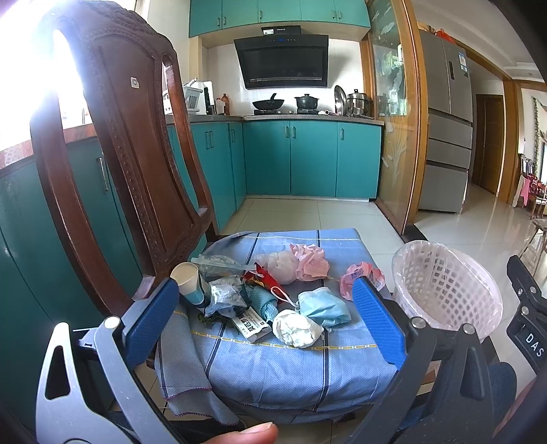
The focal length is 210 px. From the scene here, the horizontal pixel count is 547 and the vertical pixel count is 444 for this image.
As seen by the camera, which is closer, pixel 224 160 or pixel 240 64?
pixel 224 160

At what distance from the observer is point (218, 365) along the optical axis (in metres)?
0.246

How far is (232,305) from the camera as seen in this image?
11.44 inches

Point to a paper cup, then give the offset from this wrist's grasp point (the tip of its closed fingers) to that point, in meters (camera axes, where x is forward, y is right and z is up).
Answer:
(187, 280), offset (0.174, -0.121, -0.060)

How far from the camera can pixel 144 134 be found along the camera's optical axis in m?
0.303

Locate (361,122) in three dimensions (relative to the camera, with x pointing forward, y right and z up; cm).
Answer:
(157.2, 85.2, 85.8)

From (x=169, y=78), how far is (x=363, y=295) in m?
0.576

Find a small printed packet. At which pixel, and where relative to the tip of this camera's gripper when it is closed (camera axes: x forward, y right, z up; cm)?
(251, 324), offset (16.5, -2.1, -12.6)

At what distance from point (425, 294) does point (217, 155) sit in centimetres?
128.6

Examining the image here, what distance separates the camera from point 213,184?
124.7 cm

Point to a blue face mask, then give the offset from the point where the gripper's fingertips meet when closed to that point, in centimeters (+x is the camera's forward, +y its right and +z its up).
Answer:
(325, 308), offset (15.8, 9.1, -9.9)

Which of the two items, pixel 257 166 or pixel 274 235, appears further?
pixel 257 166

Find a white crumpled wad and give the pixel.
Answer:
(296, 328)

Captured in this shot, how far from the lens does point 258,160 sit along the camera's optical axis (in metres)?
1.866

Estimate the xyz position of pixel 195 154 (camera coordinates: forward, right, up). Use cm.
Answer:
(49.6, -17.7, 16.7)

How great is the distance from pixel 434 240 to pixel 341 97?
145.4 centimetres

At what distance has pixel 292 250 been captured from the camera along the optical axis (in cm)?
43.5

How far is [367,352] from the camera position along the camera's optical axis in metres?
0.240

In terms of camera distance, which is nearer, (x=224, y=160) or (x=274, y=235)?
(x=274, y=235)

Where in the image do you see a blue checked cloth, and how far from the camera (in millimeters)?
(291, 362), 249 millimeters

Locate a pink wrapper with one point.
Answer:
[359,274]

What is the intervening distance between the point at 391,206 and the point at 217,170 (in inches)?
54.07

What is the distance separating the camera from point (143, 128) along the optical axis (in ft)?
0.981
